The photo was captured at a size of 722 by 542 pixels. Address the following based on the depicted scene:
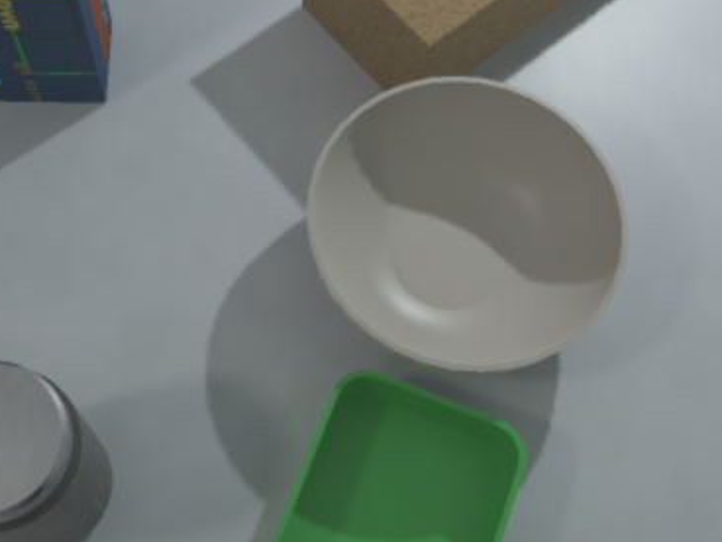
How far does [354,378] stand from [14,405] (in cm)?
16.8

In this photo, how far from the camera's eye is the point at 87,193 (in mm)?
545

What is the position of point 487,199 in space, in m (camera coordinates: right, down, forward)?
(0.071, -0.040, 0.562)

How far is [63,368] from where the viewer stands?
0.507 m

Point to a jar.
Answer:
(8, 458)

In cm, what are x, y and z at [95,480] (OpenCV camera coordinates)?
(-11.9, 9.4, 43.3)

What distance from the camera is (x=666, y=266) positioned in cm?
56.4

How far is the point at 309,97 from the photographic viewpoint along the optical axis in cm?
58.1

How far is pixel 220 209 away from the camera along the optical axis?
0.550 m

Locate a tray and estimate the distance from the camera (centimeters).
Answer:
(399, 511), 49.6 centimeters

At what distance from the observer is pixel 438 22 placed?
524 mm

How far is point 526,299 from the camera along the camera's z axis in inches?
21.22

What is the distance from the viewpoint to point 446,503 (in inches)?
19.68

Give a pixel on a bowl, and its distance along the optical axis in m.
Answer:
(465, 224), 0.557 m
